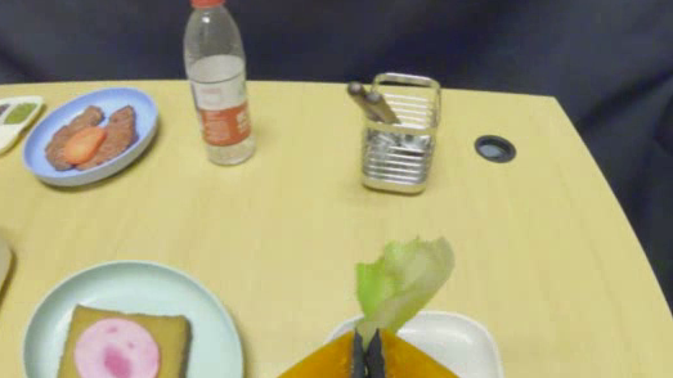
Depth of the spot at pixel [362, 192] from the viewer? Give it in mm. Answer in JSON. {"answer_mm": 461}
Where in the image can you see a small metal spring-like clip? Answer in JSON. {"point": null}
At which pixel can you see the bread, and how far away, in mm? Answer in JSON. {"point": [128, 361], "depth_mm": 268}
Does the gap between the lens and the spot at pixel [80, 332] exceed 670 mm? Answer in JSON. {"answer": false}
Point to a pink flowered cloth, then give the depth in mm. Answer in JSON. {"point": null, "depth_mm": null}
